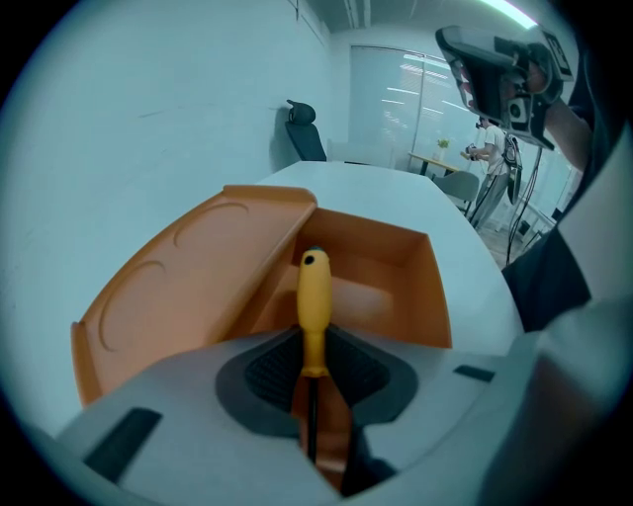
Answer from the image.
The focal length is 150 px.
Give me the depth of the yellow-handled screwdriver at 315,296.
Roughly 10.4 cm.

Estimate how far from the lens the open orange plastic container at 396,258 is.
16.0 cm from the camera.

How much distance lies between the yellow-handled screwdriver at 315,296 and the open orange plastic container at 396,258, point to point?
Roughly 11.2 cm in a straight line.

